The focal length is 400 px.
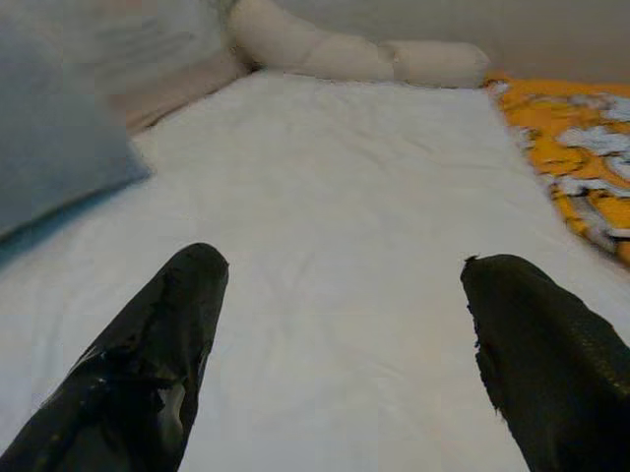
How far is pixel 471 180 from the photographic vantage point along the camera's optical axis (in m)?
0.62

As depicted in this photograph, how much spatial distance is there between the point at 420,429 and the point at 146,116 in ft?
2.48

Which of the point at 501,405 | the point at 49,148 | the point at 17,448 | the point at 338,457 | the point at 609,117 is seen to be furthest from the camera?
the point at 609,117

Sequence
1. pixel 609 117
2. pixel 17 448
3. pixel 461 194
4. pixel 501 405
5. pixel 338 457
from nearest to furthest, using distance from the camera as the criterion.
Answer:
pixel 17 448
pixel 501 405
pixel 338 457
pixel 461 194
pixel 609 117

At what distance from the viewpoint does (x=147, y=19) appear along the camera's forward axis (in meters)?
0.81

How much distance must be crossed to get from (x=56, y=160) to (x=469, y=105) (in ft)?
2.76

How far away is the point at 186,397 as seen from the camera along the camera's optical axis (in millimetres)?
73

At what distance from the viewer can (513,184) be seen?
615 mm

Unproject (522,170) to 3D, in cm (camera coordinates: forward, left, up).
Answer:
(65.8, -34.5, 10.6)

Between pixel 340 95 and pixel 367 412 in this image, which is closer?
pixel 367 412

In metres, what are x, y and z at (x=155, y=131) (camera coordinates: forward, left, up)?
(0.745, 0.299, 0.194)

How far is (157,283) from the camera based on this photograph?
7.6 centimetres

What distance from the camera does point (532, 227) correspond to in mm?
518

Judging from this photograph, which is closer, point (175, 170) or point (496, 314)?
point (496, 314)

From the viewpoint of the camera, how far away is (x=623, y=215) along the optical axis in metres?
0.50

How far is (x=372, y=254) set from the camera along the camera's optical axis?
45.8 centimetres

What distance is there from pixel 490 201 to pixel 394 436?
396 millimetres

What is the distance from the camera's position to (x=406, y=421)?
295 mm

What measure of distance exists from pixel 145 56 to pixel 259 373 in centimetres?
74.5

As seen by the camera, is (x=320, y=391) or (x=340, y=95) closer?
(x=320, y=391)

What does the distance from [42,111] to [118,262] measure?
0.636ft

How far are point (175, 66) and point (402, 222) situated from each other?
66.4cm

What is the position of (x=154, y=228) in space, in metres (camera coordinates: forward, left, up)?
(0.479, 0.193, 0.007)
